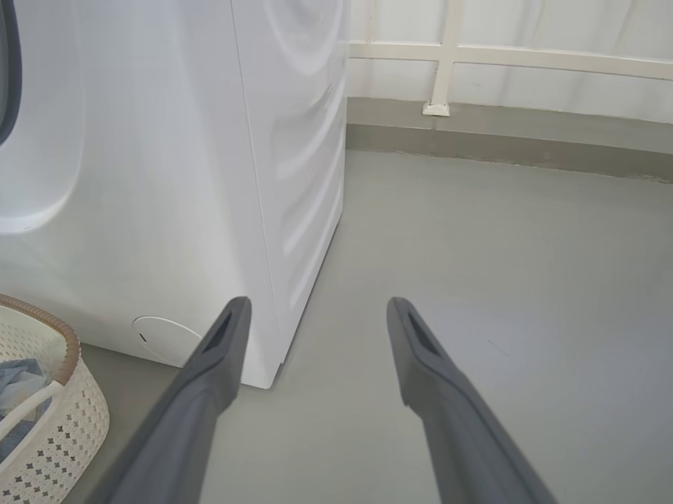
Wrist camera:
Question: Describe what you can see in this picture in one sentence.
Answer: A white front-loading washing machine stands on a plain grey floor next to a woven-look laundry basket with some blue cloth in it, with a cream railing at the back and two grey gripper fingers in front.

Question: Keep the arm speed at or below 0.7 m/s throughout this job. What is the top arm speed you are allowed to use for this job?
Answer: The top arm speed allowed is 0.7 m/s.

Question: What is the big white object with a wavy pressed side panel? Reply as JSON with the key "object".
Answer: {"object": "washing machine"}

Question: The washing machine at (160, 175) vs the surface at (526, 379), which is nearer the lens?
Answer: The washing machine at (160, 175)

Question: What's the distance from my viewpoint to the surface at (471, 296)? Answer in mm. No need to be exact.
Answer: Approx. 527 mm

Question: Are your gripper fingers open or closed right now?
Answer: Your gripper fingers are open, with nothing held between them.

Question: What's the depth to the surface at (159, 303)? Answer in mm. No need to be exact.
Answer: Approx. 311 mm

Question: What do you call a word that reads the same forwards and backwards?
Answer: A palindrome

